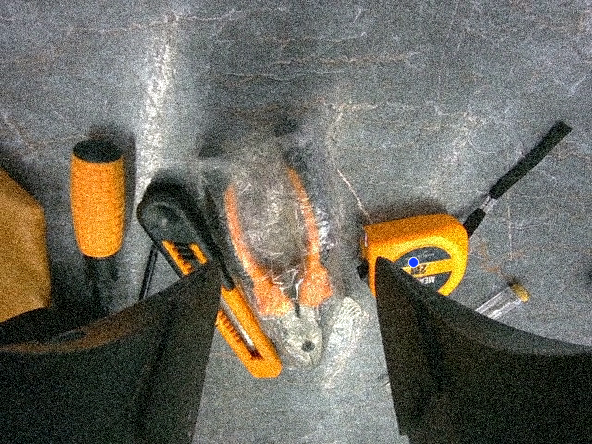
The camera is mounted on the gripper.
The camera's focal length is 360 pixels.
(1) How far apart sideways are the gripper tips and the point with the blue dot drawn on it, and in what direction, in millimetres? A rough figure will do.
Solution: Right by 65 millimetres
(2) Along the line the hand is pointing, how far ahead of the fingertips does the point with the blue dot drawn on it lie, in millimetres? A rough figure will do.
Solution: 33 millimetres
